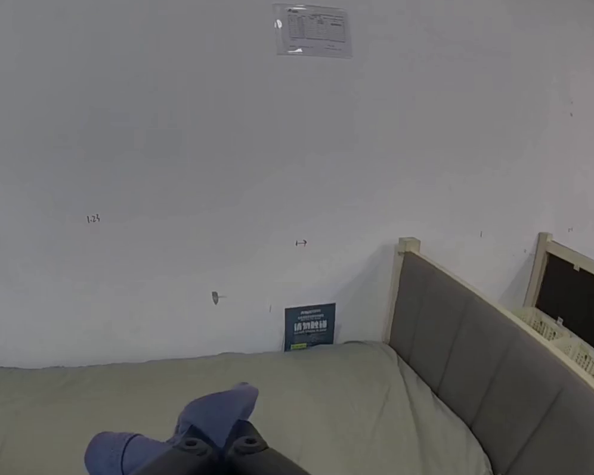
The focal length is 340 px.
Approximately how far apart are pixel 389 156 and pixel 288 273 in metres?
0.488

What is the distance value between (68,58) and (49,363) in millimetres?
1005

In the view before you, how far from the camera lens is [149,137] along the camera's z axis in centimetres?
84.3

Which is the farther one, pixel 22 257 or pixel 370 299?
pixel 370 299

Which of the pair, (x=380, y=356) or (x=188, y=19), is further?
(x=380, y=356)

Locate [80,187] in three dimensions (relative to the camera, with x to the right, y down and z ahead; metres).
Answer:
(-0.598, -0.160, 0.813)

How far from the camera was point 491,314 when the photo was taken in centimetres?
67.4

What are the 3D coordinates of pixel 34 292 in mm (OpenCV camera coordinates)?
(-817, 154, 831)

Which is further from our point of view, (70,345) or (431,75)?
(431,75)

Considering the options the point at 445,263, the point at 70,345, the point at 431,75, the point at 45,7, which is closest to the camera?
the point at 45,7

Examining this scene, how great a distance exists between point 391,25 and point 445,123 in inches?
14.06

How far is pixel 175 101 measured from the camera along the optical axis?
0.839 meters

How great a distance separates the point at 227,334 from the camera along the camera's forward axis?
3.424 ft

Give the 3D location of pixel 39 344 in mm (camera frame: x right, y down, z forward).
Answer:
(-858, 346, 866)

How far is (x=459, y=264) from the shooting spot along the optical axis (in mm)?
1228

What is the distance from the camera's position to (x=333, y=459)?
0.617 m

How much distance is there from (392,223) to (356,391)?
54.1 centimetres

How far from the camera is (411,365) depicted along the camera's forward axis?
933mm

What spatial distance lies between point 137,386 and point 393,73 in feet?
3.984

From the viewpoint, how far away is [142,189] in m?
0.869

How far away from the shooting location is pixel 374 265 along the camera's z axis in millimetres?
1121

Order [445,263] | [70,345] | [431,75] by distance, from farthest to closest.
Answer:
[445,263], [431,75], [70,345]

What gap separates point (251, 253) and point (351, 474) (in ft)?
2.157
